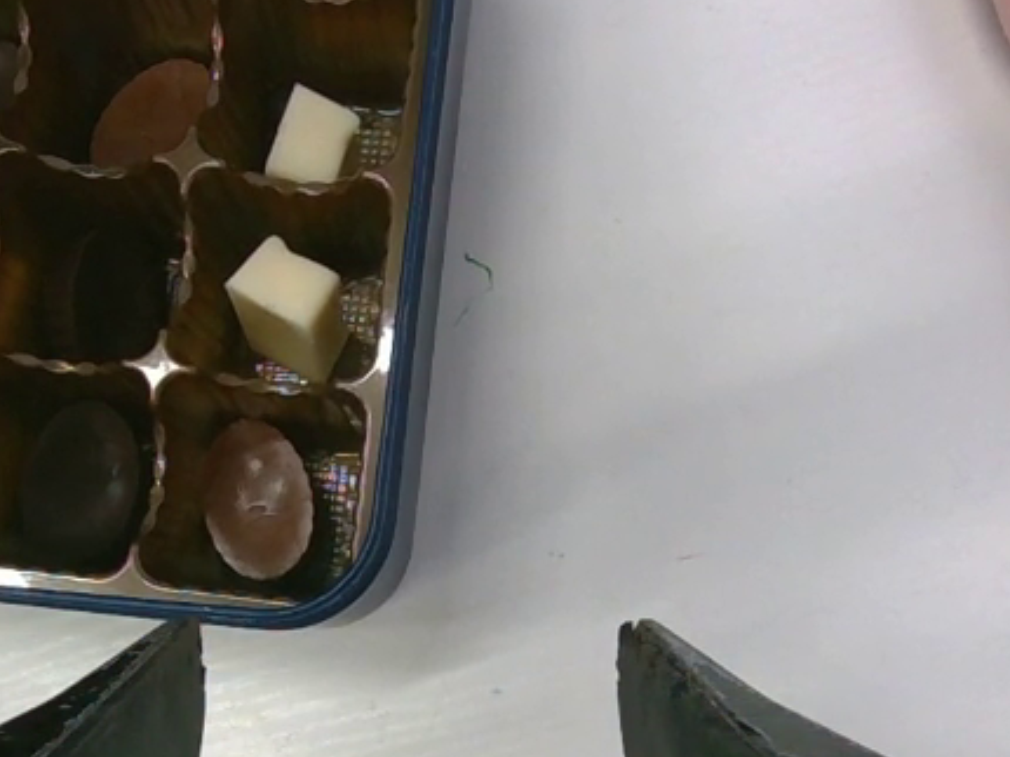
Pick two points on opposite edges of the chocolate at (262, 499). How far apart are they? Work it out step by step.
Real size ≈ 2.3 cm
Endpoints: (205, 499), (311, 499)
Apparent size = 311 - 205 = 106 px
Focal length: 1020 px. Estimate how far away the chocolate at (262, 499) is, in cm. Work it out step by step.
Depth = focal length × real size / apparent size = 1020 × 2.3 / 106 = 22.1 cm
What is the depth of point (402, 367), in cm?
19.1
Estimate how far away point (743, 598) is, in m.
0.238
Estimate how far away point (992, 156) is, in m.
0.245
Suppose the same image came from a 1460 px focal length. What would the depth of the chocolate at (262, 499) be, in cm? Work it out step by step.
Depth = focal length × real size / apparent size = 1460 × 2.3 / 106 = 31.7 cm
